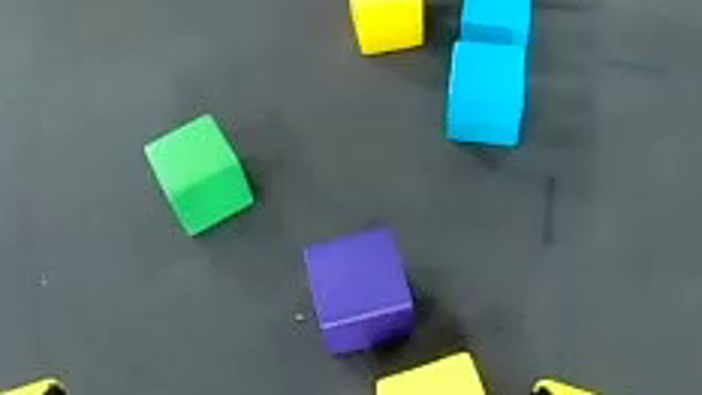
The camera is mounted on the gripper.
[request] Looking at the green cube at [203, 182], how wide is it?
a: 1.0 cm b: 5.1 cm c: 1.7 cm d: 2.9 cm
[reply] d
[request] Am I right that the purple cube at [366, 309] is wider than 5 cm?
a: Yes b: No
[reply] b
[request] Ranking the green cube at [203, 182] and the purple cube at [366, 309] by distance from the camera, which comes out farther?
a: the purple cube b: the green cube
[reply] b
